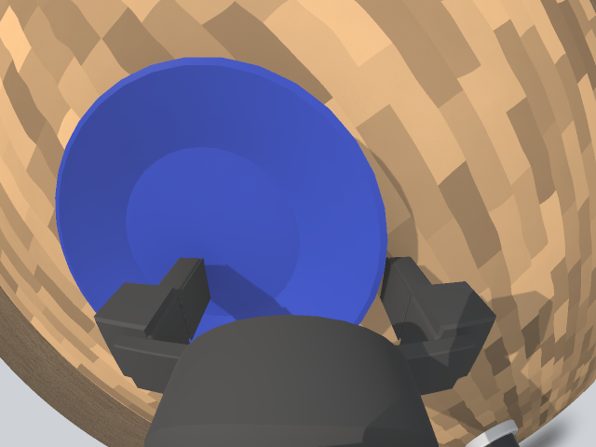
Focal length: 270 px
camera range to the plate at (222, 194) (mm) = 114
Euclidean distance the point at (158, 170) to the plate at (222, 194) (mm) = 32
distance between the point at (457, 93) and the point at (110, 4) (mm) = 175
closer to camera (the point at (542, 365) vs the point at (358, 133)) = point at (358, 133)
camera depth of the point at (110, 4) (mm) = 81
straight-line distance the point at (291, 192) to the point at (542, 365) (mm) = 337
